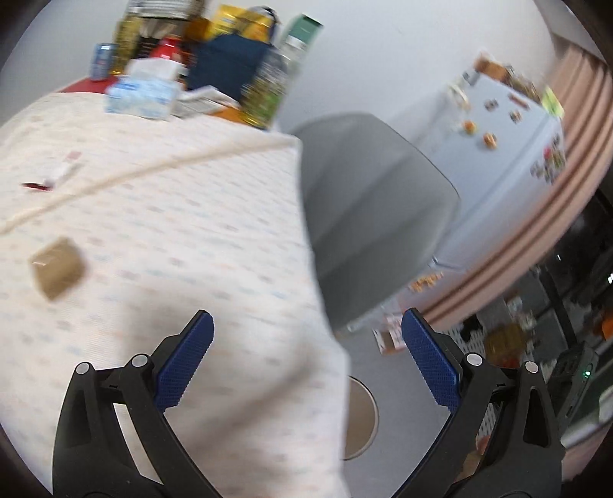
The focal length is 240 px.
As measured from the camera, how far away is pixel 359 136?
0.56 meters

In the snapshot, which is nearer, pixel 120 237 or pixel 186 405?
pixel 186 405

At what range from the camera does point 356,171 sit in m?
0.57

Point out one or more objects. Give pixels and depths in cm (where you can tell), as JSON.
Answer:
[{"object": "grey chair", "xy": [367, 215], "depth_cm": 54.8}, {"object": "table", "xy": [191, 215], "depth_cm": 23.7}, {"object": "white fridge", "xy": [509, 153]}]

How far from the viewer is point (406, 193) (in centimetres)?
49.7

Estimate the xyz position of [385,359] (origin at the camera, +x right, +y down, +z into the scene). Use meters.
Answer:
(0.445, 0.638, 1.164)

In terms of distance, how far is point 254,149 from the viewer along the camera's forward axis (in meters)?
0.40

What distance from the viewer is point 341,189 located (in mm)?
588

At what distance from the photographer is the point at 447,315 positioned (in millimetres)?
1157

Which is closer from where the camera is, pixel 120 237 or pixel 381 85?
pixel 120 237

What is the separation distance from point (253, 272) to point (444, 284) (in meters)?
1.22

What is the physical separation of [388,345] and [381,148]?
104.3 centimetres

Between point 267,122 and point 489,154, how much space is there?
0.84 metres

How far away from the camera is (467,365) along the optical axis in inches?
2.38

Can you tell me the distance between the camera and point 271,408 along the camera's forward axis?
0.15 m

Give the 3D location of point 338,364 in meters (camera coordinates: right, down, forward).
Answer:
(0.031, 0.116, 0.208)

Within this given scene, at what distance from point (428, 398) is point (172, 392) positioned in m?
1.57

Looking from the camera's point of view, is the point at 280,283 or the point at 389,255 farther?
the point at 389,255
